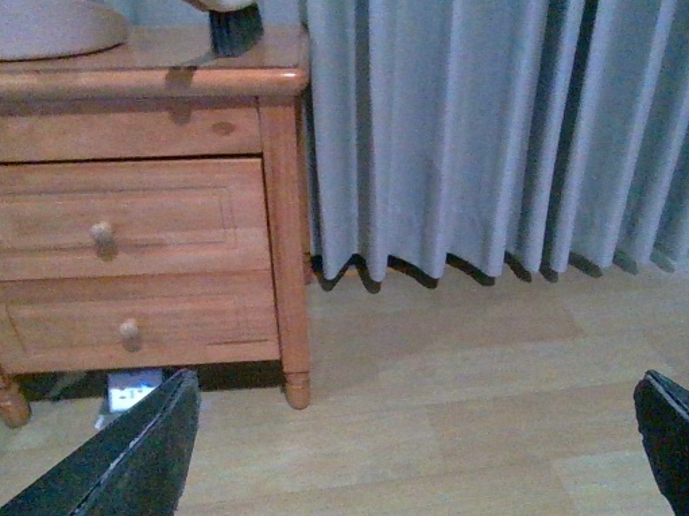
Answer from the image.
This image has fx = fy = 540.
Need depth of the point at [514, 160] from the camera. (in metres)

Around 0.875 m

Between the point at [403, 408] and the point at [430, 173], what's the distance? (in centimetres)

Around 39.5 cm

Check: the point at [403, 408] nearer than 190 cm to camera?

Yes

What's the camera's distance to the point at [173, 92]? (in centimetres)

Around 57.0 cm

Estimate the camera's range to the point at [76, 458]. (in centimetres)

Around 7.7 cm

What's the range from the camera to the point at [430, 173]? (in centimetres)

Around 91.3 cm

